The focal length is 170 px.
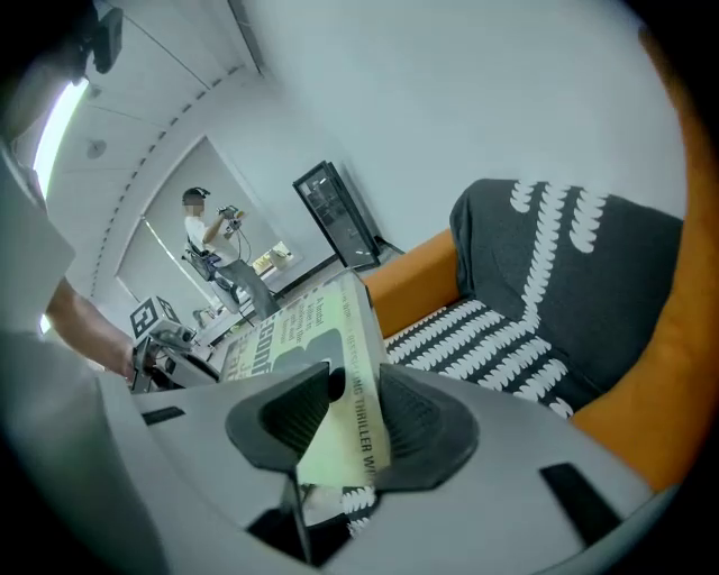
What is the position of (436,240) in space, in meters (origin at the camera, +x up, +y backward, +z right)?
(0.126, -0.450, 0.220)

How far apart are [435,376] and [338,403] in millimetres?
66

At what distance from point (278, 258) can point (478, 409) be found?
2.50 metres

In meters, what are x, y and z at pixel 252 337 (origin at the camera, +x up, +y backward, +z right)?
(-0.065, -0.186, -0.133)

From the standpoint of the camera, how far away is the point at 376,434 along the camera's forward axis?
83 millimetres

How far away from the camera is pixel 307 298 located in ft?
0.57

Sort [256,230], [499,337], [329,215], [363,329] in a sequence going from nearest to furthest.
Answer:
[363,329] < [499,337] < [329,215] < [256,230]

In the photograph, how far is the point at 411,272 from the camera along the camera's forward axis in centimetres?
43.9

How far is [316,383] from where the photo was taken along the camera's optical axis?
94mm

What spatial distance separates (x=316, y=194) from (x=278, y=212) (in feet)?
2.74

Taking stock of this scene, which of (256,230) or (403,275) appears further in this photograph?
(256,230)

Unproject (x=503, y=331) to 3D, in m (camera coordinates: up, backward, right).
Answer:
(-0.113, -0.328, 0.348)

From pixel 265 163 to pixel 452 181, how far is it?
6.944ft

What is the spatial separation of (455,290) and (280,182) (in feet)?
7.05

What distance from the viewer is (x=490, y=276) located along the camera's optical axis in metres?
0.37

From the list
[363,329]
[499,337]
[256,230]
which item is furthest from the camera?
[256,230]

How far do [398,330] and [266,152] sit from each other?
7.562 ft

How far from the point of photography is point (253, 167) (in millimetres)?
1576

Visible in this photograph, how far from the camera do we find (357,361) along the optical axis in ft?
0.36

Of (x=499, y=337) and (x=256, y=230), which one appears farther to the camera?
(x=256, y=230)

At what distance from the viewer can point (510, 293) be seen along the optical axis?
1.056ft

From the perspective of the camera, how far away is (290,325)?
0.525 feet

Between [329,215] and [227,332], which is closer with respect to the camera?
[329,215]
